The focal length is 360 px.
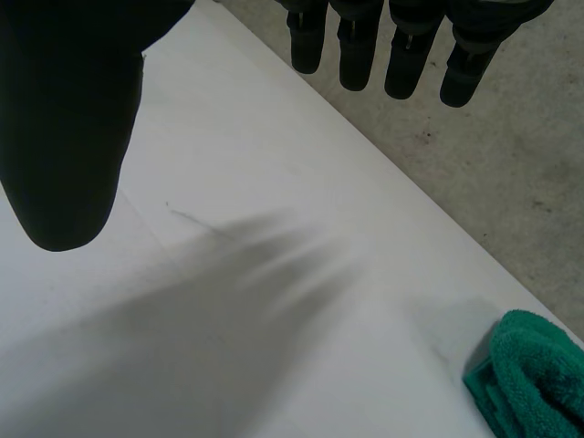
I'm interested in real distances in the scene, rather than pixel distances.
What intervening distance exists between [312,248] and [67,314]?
0.181m

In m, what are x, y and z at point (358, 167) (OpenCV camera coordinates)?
(0.098, -0.069, 0.512)

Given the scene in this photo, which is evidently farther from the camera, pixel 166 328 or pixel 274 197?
pixel 274 197

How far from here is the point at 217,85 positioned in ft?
1.400

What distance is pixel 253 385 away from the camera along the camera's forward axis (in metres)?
0.176

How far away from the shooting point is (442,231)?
53.4cm

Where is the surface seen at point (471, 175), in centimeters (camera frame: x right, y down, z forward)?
(30.7, -6.8, 60.2)

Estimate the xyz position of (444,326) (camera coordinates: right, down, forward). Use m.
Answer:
(0.141, 0.100, 0.324)

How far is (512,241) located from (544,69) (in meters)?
0.265

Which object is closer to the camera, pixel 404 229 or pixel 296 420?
pixel 296 420

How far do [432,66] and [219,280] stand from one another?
56.6 centimetres

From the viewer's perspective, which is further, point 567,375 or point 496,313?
point 496,313

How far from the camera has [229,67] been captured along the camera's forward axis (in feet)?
1.646

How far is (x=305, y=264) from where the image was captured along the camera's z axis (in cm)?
27.1

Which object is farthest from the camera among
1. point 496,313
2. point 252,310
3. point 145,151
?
point 496,313

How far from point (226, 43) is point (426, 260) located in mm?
461

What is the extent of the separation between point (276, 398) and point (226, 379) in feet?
0.092

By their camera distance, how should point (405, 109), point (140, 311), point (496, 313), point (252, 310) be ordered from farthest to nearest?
1. point (405, 109)
2. point (496, 313)
3. point (252, 310)
4. point (140, 311)

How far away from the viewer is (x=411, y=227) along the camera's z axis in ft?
1.524

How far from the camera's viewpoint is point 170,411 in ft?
0.482

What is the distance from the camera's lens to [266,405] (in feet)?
0.565

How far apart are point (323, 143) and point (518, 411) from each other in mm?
366

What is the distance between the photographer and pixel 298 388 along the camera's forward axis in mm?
190
